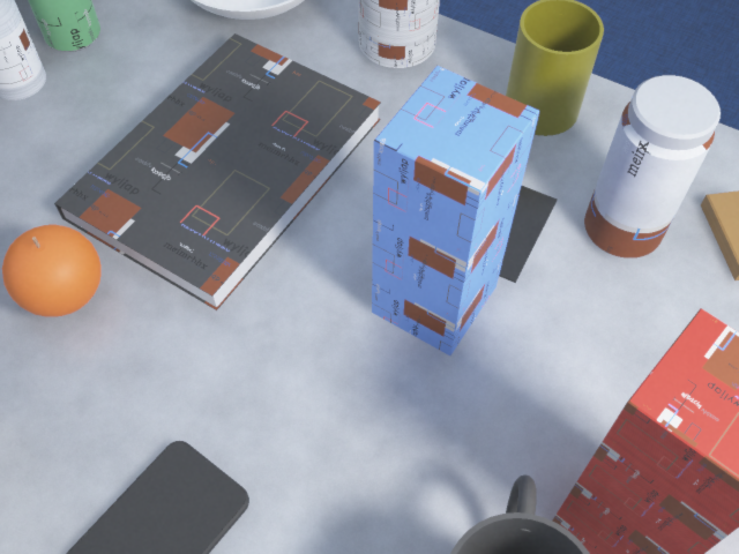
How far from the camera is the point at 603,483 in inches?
18.29

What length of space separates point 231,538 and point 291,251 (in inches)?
9.02

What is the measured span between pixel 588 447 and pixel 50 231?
1.351 ft

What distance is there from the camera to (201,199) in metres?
0.674

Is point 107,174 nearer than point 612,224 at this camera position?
No

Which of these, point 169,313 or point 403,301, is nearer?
point 403,301

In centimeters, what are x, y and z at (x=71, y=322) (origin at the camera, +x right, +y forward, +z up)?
(-22.6, 63.8, -3.4)

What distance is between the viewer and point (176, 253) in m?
0.646

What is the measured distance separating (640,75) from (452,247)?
1.647 meters

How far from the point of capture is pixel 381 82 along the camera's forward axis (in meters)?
0.775

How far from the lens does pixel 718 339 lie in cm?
41.0

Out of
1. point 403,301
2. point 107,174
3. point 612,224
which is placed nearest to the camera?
point 403,301

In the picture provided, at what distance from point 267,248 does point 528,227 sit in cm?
21.1

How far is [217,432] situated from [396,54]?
378mm

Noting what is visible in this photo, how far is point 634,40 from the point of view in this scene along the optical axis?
2048 millimetres

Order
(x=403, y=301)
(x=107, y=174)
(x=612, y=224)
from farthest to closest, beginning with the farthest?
(x=107, y=174) > (x=612, y=224) > (x=403, y=301)

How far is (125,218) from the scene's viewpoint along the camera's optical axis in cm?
66.3

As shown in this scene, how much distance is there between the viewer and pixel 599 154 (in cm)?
73.0

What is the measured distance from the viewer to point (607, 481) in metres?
0.460

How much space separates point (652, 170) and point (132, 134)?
0.418 m

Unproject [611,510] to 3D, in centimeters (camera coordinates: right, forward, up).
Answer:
(13.8, 48.1, -13.3)

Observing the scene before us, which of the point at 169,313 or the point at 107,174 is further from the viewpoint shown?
the point at 107,174

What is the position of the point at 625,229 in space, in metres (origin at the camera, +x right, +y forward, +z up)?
(0.193, 0.636, 0.036)
